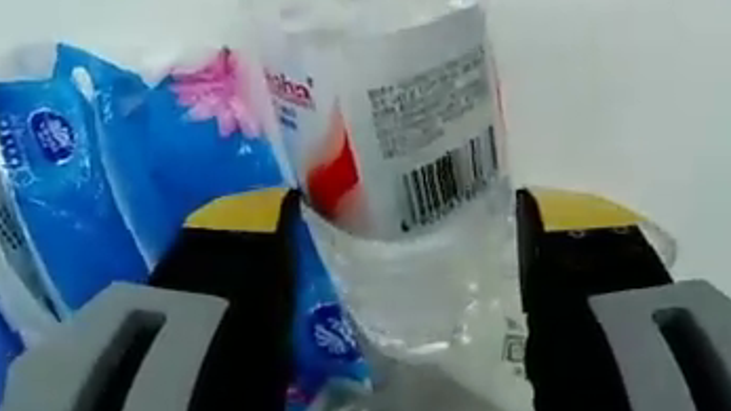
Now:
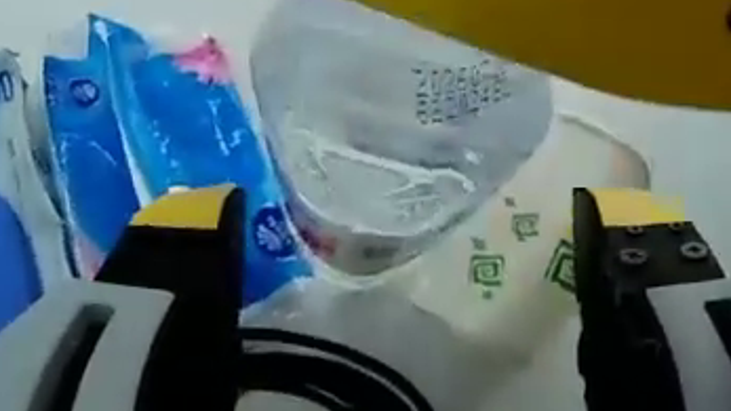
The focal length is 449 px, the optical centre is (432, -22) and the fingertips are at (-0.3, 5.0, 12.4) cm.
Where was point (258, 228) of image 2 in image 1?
[316, 328]
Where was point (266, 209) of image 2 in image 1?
[324, 308]
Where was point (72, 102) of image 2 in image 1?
[38, 153]
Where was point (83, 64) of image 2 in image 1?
[46, 91]
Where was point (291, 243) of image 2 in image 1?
[356, 344]
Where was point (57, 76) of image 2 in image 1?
[12, 113]
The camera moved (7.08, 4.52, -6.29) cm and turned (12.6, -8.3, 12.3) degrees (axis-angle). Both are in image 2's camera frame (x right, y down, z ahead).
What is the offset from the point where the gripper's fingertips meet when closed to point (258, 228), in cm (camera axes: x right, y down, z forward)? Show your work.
Match in image 1: (316, 328)
Lens distortion: too large to triangulate
Depth by eye ≈ 14.7 cm
Right of the camera ≈ -6.9 cm
Down from the camera ≈ 9.8 cm
From the fingertips = (right, down, depth) − fingertips = (-6.9, 9.8, 14.7) − (-0.3, 5.0, 12.4) = (-6.6, 4.8, 2.3) cm
Is that point where the fingertips would close? no
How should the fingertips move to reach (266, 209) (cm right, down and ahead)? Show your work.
Match in image 1: (324, 308)
Lens distortion: too large to triangulate
Depth by eye ≈ 15.3 cm
Right of the camera ≈ -6.6 cm
Down from the camera ≈ 9.2 cm
From the fingertips = (right, down, depth) − fingertips = (-6.6, 9.2, 15.3) − (-0.3, 5.0, 12.4) = (-6.3, 4.2, 2.9) cm
Is that point where the fingertips would close? no
